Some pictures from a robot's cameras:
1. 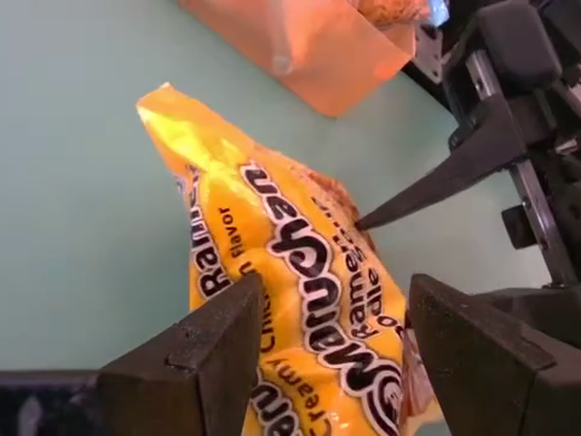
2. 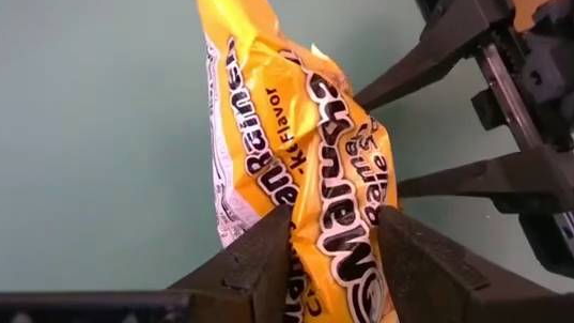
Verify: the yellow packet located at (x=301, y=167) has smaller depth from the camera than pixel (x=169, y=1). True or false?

True.

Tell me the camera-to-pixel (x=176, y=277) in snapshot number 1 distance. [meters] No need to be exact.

0.14 metres.

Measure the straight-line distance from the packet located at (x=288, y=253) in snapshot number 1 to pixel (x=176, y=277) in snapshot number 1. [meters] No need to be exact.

0.05 metres.

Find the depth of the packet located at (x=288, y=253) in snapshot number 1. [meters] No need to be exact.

0.10 metres.

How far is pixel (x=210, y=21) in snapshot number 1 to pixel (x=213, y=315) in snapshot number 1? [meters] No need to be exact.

0.21 metres.

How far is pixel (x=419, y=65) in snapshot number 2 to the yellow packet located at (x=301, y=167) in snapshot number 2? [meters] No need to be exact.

0.09 metres.

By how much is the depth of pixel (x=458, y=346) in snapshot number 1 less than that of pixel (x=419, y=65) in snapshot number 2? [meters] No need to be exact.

0.08 metres.

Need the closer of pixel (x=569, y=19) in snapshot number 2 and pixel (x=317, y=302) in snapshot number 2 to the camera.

Pixel (x=317, y=302) in snapshot number 2.

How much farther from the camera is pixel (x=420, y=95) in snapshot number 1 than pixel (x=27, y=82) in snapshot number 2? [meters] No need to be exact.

0.25 metres.

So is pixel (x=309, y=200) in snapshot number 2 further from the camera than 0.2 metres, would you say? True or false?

False.

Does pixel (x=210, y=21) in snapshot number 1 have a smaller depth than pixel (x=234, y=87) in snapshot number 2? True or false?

False.

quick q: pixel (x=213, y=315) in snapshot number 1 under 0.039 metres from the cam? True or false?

False.

